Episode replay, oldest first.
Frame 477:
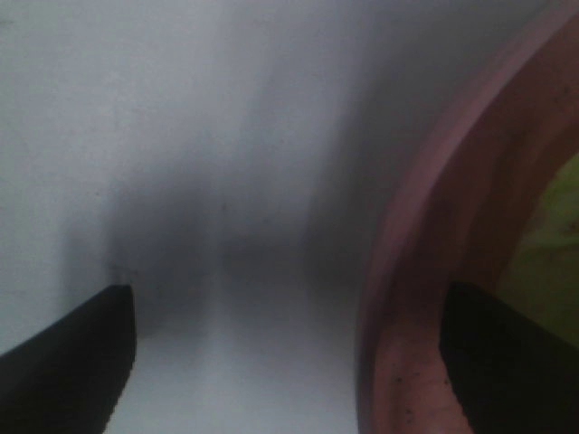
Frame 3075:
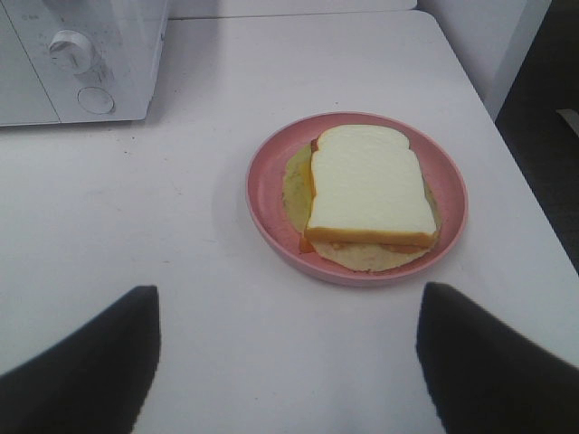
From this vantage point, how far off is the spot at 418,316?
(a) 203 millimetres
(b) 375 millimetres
b
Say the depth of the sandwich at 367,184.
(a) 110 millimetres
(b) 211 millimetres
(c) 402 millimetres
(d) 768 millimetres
c
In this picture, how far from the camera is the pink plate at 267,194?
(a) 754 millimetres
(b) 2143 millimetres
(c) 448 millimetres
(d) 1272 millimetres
c
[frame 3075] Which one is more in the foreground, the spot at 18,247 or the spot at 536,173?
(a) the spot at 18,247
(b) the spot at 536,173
a
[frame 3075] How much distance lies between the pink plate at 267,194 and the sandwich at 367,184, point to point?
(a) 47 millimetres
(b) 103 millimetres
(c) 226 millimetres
b
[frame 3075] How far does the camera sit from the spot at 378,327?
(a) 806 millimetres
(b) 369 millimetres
b
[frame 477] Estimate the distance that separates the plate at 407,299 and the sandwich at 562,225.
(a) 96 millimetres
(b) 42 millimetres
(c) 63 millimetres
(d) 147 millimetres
b
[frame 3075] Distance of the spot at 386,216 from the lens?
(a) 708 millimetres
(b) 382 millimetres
b
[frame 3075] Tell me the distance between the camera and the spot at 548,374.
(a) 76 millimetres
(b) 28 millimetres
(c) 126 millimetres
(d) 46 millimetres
a
